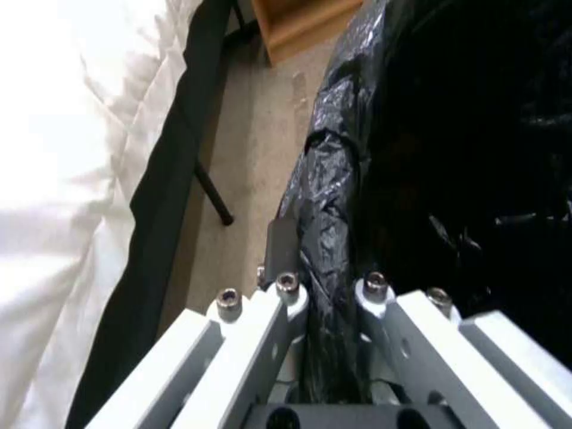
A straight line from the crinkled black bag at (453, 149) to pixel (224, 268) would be 58.6 centimeters long.
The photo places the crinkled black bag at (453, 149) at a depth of 18.4 centimeters.
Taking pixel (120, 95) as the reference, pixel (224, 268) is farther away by 35.0 centimeters.
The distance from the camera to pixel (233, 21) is 147.5 centimeters.
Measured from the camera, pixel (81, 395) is 27.4 centimeters away.
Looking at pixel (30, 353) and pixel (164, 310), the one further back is pixel (164, 310).
